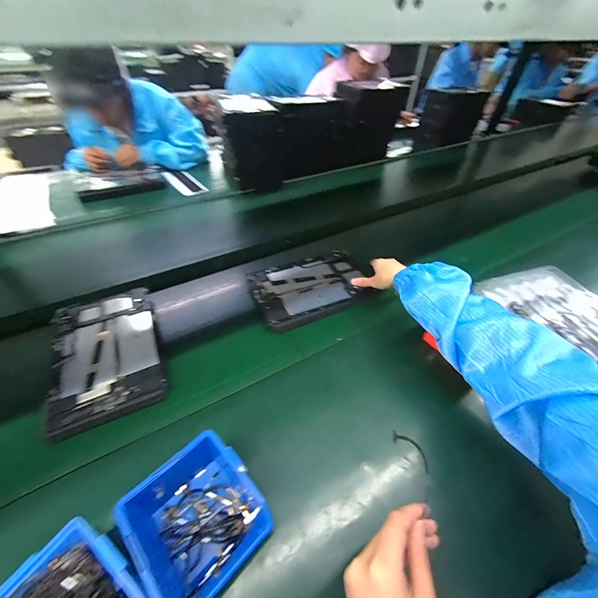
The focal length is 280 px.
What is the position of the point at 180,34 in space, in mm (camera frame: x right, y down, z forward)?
(-66, -148, 159)

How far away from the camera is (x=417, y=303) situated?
0.427 meters

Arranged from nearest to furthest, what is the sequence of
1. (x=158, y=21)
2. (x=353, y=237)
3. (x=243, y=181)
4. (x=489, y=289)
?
1. (x=158, y=21)
2. (x=489, y=289)
3. (x=353, y=237)
4. (x=243, y=181)

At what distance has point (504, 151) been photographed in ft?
4.561

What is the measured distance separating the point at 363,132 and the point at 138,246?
0.877 m

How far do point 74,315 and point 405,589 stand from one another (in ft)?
2.024

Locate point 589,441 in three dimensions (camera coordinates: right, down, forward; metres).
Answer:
(0.243, 0.119, 0.237)

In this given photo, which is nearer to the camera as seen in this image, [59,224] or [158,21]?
[158,21]

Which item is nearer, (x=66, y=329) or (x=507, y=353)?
(x=507, y=353)

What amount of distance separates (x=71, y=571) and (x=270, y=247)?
609 mm

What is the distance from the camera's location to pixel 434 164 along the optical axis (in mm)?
1190

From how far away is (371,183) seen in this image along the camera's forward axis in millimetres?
1095

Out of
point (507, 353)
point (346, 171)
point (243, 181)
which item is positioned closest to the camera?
point (507, 353)

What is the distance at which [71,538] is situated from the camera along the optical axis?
11.06 inches

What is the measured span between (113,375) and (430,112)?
1.479 m

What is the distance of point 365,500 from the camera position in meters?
0.346

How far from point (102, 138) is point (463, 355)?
128.0cm

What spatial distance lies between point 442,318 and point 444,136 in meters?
1.246

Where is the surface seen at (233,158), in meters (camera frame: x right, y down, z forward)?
(-0.209, -0.449, 0.902)

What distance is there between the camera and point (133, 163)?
95.3 cm

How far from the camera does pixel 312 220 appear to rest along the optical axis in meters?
0.929

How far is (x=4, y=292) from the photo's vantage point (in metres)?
0.657

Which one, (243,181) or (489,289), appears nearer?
(489,289)
